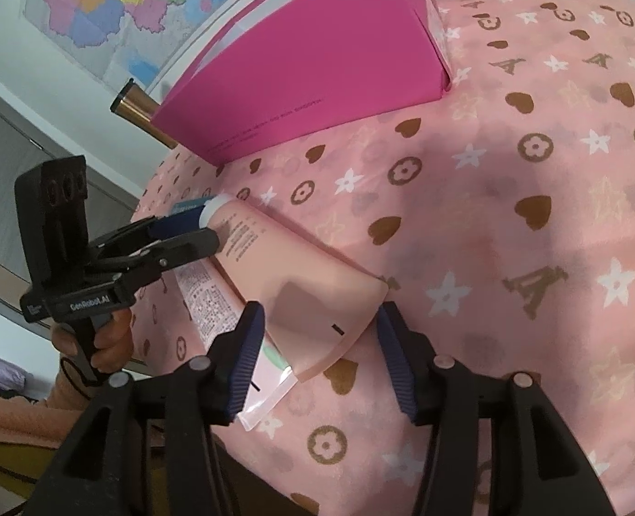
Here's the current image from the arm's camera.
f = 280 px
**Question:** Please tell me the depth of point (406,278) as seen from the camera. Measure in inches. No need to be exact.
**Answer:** 5 inches

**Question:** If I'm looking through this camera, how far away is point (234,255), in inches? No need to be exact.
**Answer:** 7 inches

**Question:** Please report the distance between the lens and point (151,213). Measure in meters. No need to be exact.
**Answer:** 0.44 meters

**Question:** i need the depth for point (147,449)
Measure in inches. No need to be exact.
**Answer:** 2 inches

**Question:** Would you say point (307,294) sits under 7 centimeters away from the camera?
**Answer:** No

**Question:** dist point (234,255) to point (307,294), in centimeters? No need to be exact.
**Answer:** 6 centimeters

